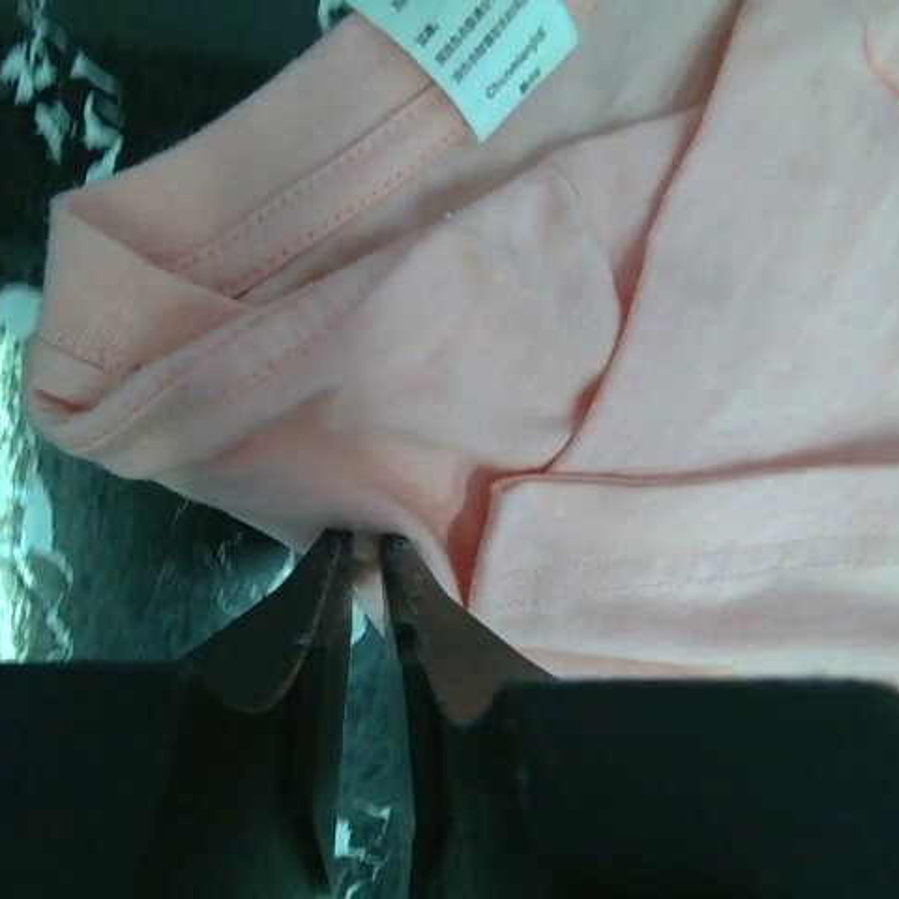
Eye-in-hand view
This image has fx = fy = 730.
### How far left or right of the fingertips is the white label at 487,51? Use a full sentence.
The arm's lateral step to align the jaws with the white label at 487,51 is 0.020 m to the right.

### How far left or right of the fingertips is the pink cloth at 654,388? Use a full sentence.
The arm's lateral step to align the jaws with the pink cloth at 654,388 is 0.058 m to the right.

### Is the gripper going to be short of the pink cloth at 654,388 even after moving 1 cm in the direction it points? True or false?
true

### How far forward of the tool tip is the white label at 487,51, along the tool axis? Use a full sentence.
Ignoring sideways offset, the white label at 487,51 is ahead of the fingertips along the gripper's pointing direction by 0.049 m.

